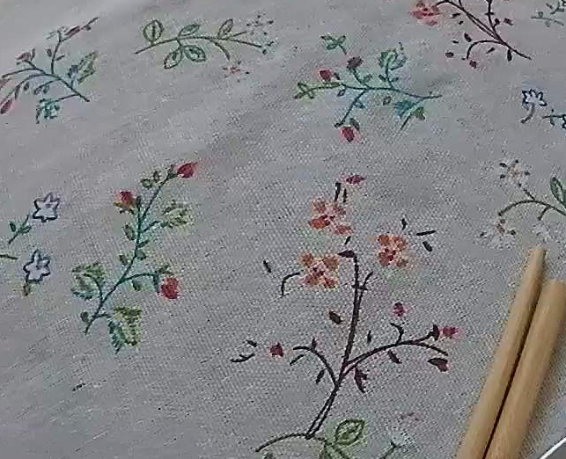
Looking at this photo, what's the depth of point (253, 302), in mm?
Roughly 141 millimetres.
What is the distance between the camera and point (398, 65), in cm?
Roughly 16.9 centimetres.
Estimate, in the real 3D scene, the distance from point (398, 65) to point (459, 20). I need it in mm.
Roughly 35 millimetres.
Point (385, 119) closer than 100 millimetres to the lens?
No.
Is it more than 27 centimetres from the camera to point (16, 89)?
No.
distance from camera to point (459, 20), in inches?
Roughly 7.0 inches.
